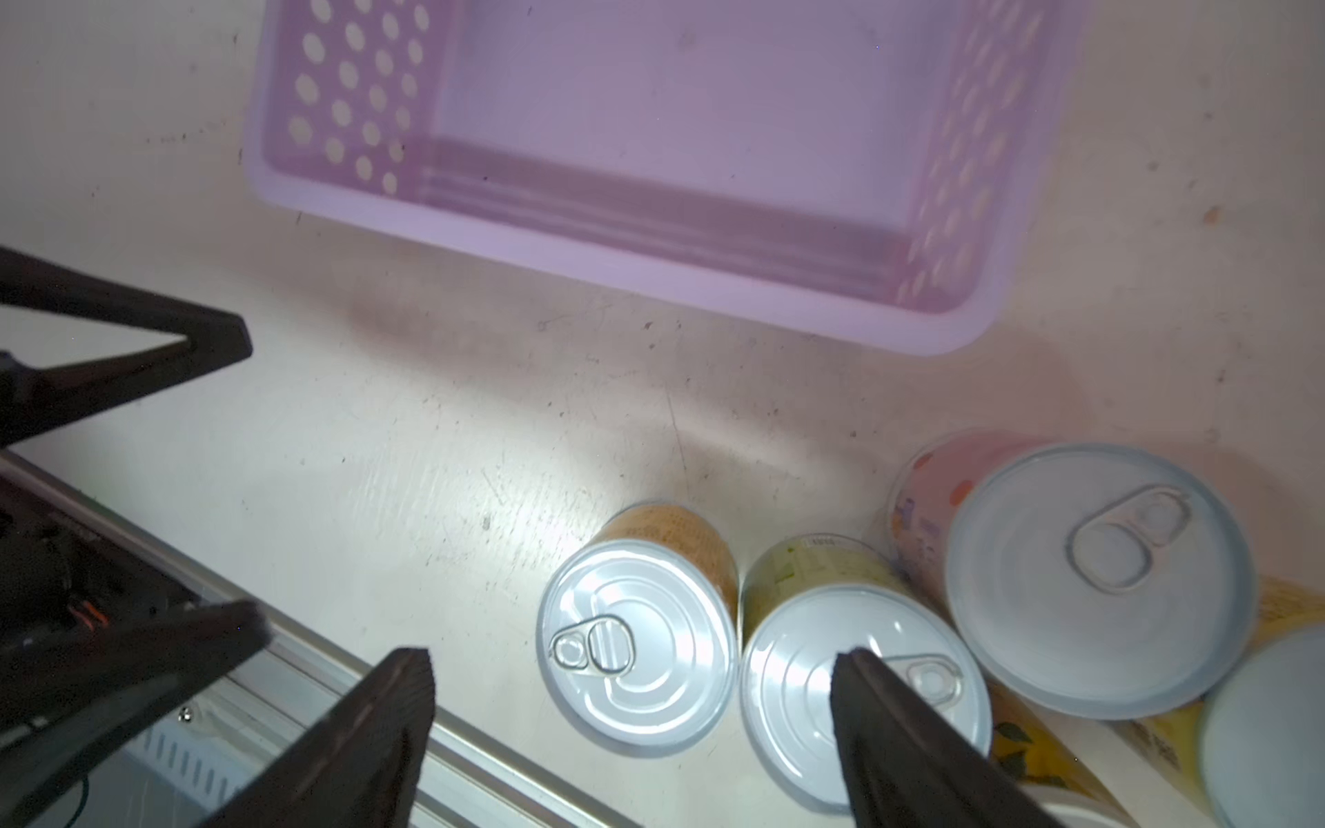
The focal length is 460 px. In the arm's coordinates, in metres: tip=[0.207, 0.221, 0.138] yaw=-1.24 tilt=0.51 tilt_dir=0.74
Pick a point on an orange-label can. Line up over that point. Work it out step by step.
Orange-label can: at (640, 574)
Spot straight below the gripper: (690, 566)
Offset right in the image ≈ -0.018 m
Offset up in the image ≈ -0.004 m
Image right, in the arm's axes = (cos(yaw), sin(yaw)) = (cos(-1.24), sin(-1.24)) = (0.325, -0.946)
Image up, in the arm's axes = (-sin(yaw), cos(yaw)) = (0.946, 0.325)
Move = offset right · image right + offset up · image up = -0.018 · (0.325, -0.946) + (-0.004) · (0.946, 0.325) = (-0.010, 0.016) m
Goal = tip + move = (0.207, 0.221) + (-0.010, 0.016) = (0.197, 0.237) m
Distance to move = √((-0.010)² + 0.016²) = 0.019 m
Lined up before the move (within 0.02 m)? 0.019 < 0.02, so yes
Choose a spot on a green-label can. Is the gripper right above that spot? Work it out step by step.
Green-label can: at (788, 660)
Spot straight below the gripper: (690, 566)
Offset right in the image ≈ 0.034 m
Offset up in the image ≈ -0.028 m
Image right, in the arm's axes = (cos(yaw), sin(yaw)) = (cos(-1.24), sin(-1.24)) = (0.325, -0.946)
Image up, in the arm's axes = (-sin(yaw), cos(yaw)) = (0.946, 0.325)
Move = offset right · image right + offset up · image up = 0.034 · (0.325, -0.946) + (-0.028) · (0.946, 0.325) = (-0.015, -0.041) m
Goal = tip + move = (0.207, 0.221) + (-0.015, -0.041) = (0.192, 0.180) m
Distance to move = √((-0.015)² + (-0.041)²) = 0.044 m
Lined up (within 0.02 m)? 0.044 ≥ 0.02, so no
